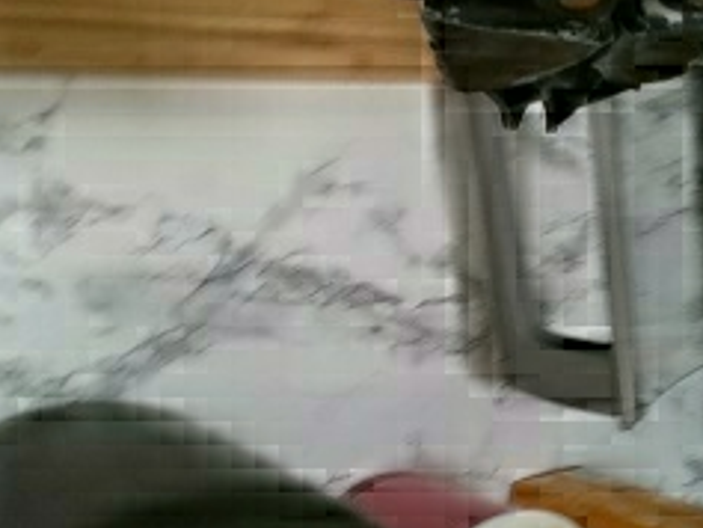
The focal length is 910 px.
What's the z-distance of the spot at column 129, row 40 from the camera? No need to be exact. 33cm
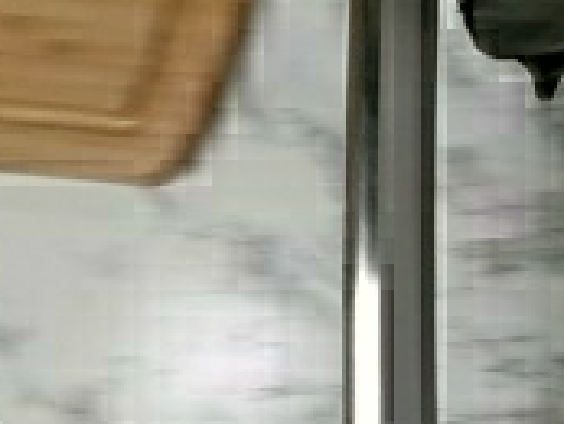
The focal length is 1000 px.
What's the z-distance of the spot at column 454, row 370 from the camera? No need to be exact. 36cm
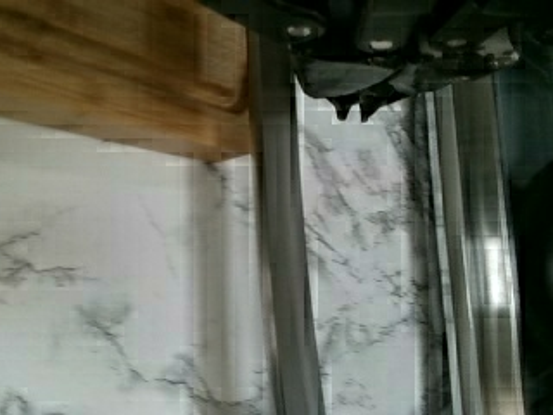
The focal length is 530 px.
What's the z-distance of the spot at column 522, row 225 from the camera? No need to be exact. 33cm
